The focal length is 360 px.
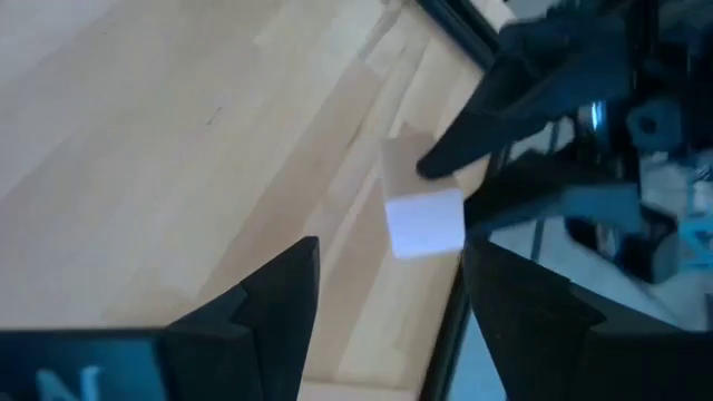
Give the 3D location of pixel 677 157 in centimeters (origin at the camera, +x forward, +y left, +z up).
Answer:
(15.7, -14.1, 2.0)

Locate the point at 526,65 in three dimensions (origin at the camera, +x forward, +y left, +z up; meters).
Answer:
(0.151, -0.072, 0.058)

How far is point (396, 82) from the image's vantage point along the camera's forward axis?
463mm

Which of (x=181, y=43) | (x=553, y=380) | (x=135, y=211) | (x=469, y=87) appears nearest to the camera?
(x=553, y=380)

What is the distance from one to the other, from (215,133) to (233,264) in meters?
0.12

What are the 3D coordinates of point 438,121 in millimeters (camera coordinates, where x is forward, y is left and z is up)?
(488, -111, 108)

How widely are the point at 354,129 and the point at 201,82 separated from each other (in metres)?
0.16

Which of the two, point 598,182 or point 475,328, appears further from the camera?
point 475,328

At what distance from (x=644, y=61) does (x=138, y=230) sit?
320 millimetres

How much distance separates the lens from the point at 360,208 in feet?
1.27

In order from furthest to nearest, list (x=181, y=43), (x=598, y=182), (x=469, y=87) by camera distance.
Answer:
(x=469, y=87)
(x=181, y=43)
(x=598, y=182)

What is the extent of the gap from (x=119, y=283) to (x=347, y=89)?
293 millimetres

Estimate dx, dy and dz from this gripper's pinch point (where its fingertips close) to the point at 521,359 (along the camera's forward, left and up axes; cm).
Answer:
(-3.4, -2.4, -1.5)

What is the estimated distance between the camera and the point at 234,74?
1.134 feet

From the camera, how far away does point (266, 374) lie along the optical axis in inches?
2.62

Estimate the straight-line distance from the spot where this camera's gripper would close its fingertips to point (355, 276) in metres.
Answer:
0.26

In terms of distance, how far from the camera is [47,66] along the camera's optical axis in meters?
0.27

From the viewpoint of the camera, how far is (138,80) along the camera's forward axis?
0.30 meters

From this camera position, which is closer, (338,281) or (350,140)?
(338,281)

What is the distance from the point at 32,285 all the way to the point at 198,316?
0.26 meters

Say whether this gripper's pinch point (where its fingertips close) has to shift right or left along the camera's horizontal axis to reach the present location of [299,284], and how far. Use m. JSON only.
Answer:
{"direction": "left", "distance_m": 0.024}

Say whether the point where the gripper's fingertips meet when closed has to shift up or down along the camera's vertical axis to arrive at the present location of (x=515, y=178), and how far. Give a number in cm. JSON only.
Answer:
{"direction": "up", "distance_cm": 2.9}

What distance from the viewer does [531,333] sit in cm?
7.2

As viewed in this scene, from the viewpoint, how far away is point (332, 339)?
33.7cm

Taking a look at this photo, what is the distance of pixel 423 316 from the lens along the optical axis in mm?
399

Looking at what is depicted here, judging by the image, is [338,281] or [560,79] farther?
[338,281]

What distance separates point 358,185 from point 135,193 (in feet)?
0.68
